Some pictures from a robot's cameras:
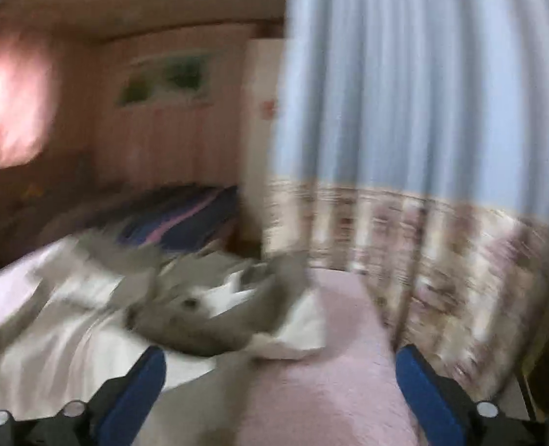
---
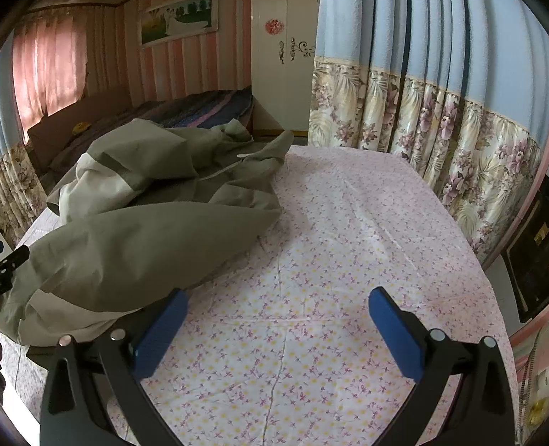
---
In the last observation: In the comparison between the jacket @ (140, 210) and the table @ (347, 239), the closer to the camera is the jacket.
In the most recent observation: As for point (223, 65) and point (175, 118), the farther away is point (223, 65).
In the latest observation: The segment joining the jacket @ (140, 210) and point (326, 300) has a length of 8.6 in.
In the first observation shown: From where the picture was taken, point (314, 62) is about 27.2 in away.
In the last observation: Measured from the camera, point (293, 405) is 5.6 in away.
